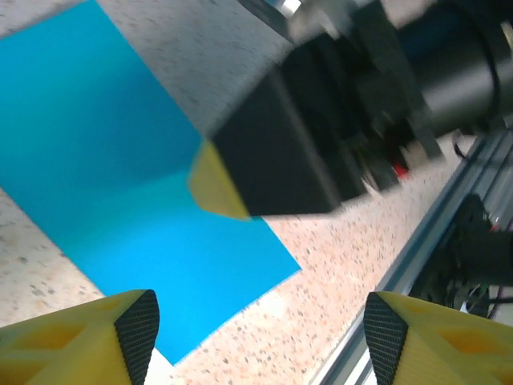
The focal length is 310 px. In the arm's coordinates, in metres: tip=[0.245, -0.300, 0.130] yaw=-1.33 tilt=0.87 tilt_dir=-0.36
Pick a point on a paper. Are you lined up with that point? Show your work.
Paper: at (98, 146)
Where the gripper would land if lowered vertically: (153, 280)
Offset right in the picture ≈ -0.040 m
Offset up in the picture ≈ 0.078 m
Picture right, in the arm's axes = (cos(yaw), sin(yaw)) = (cos(-1.33), sin(-1.33)) = (0.238, -0.971)
Picture up, in the arm's axes = (-sin(yaw), cos(yaw)) = (0.971, 0.238)
Move = offset right × picture right + offset up × picture up = -0.040 × (0.238, -0.971) + 0.078 × (0.971, 0.238) = (0.066, 0.057) m
Target = tip + move = (0.245, -0.300) + (0.066, 0.057) = (0.311, -0.243) m
Distance to move = √(0.066² + 0.057²) = 0.087 m
Lined up (within 0.02 m)? 0.087 ≥ 0.02, so no
